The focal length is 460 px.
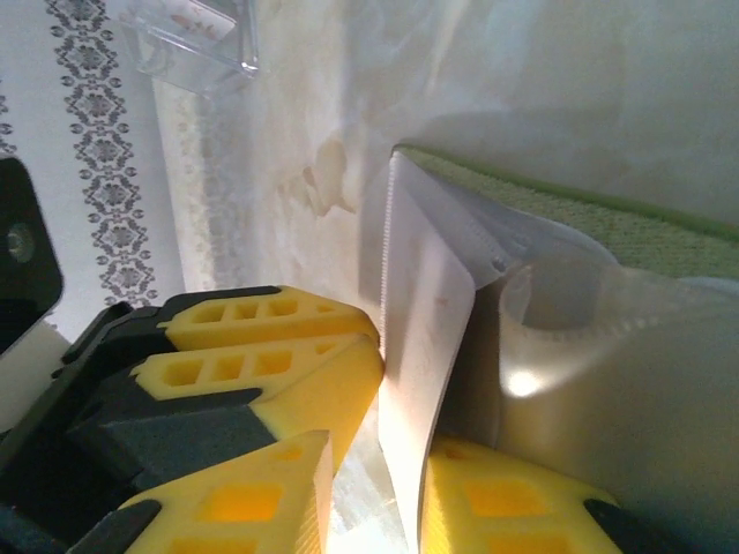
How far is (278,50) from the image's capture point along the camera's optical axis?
0.620ft

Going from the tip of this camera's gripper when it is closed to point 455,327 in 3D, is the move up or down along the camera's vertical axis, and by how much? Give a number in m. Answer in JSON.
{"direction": "up", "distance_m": 0.027}

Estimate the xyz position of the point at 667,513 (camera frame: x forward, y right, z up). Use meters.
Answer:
(0.065, 0.043, -0.034)

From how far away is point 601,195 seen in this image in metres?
0.076

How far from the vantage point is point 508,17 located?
8.6cm

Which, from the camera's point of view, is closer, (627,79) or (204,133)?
(627,79)

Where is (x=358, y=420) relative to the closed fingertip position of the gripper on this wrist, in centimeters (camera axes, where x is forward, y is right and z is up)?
(3.1, -0.4, -0.3)

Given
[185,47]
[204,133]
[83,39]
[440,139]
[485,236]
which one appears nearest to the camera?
[485,236]

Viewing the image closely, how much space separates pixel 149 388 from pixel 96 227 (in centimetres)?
62.2

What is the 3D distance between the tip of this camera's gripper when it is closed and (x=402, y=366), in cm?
2.6

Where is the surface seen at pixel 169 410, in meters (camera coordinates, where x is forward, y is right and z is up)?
(0.104, -0.046, -0.030)

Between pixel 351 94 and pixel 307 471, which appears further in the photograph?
pixel 351 94

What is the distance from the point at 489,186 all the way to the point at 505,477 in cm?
5.7

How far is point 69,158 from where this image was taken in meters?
0.605

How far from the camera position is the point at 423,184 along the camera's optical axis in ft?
0.358

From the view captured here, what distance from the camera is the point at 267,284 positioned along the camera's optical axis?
264 millimetres

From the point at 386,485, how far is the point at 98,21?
2.315ft

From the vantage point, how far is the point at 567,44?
77 millimetres

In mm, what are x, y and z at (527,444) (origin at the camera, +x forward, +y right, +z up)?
(85, 29, -31)

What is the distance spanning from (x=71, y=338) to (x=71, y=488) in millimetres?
634

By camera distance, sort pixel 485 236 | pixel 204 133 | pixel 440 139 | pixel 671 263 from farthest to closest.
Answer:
1. pixel 204 133
2. pixel 440 139
3. pixel 485 236
4. pixel 671 263

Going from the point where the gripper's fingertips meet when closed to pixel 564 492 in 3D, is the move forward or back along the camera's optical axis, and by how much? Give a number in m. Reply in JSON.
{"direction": "back", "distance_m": 0.027}

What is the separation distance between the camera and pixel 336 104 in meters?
0.152

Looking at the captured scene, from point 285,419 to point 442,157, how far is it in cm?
7.2

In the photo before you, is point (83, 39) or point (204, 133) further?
point (83, 39)

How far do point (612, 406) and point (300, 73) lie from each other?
15.7 cm

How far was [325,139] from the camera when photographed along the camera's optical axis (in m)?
0.165
